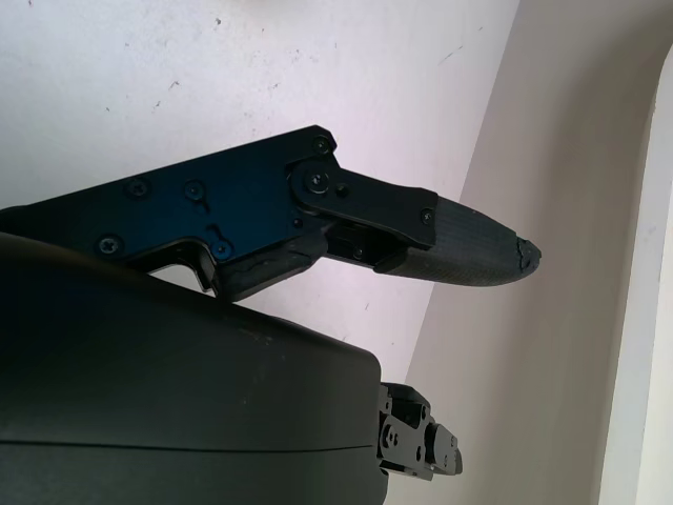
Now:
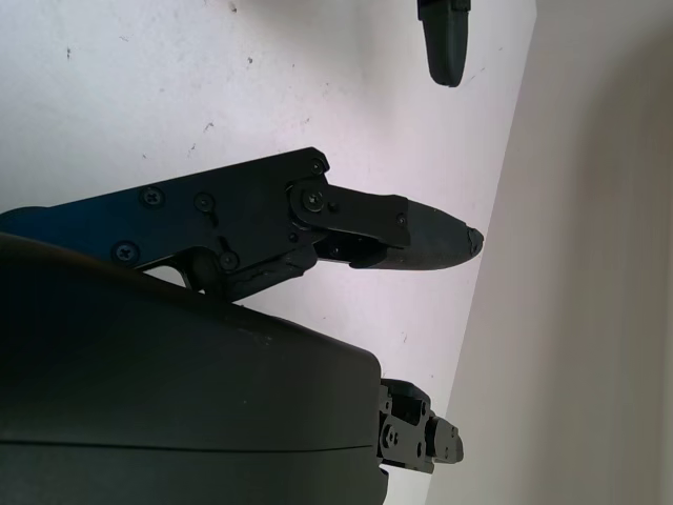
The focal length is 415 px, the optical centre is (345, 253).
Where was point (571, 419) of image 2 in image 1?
[524, 388]
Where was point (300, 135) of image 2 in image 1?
[268, 99]
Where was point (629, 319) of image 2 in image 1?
[584, 297]
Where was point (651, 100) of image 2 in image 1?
[621, 88]
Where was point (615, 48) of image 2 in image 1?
[592, 35]
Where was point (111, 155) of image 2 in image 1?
[74, 105]
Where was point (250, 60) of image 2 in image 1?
[218, 21]
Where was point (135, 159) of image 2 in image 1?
[98, 111]
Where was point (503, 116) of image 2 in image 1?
[480, 96]
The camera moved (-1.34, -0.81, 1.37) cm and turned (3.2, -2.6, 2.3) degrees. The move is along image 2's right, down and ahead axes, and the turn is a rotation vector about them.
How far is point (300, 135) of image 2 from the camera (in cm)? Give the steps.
Match in image 1: (268, 99)
Lens distortion: small
Corrected for the turn = (268, 99) rotated by (-3.2, 2.6, -2.3) degrees = (283, 129)
Disparity in x = 283 - 300 = -17 px
Pixels from centre = 283 - 345 = -62 px
Depth = (focal length × move right - pixels from centre × move ahead) / disparity = (415 × (-1.34) - (-62) × 1.37) / (-17) = (-556.1 - (-84.94)) / (-17) = -471.16 / (-17) = 27.7 cm
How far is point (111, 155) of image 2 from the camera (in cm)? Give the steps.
Match in image 1: (74, 105)
Lens distortion: small
Corrected for the turn = (74, 105) rotated by (-3.2, 2.6, -2.3) degrees = (99, 144)
Disparity in x = 99 - 111 = -12 px
Pixels from centre = 99 - 345 = -246 px
Depth = (focal length × move right - pixels from centre × move ahead) / disparity = (415 × (-1.34) - (-246) × 1.37) / (-12) = (-556.1 - (-337.02)) / (-12) = -219.08 / (-12) = 18.3 cm
